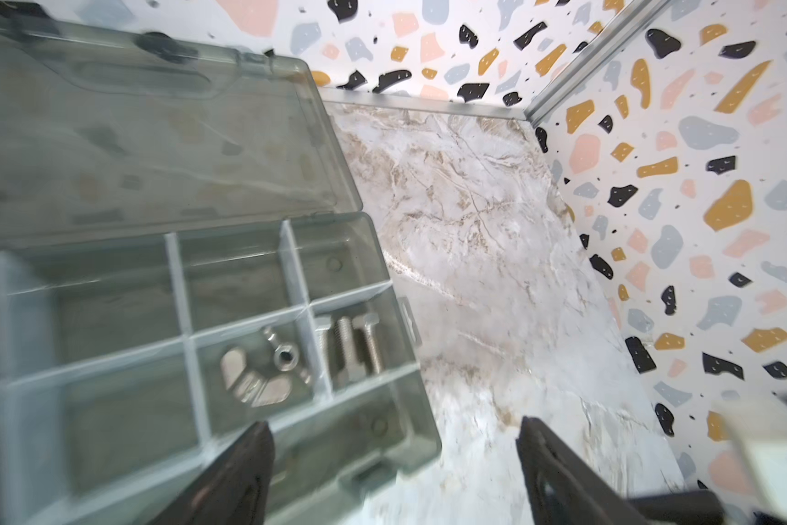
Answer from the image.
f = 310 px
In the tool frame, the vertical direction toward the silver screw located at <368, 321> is down.
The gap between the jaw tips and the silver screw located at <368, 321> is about 174 mm.
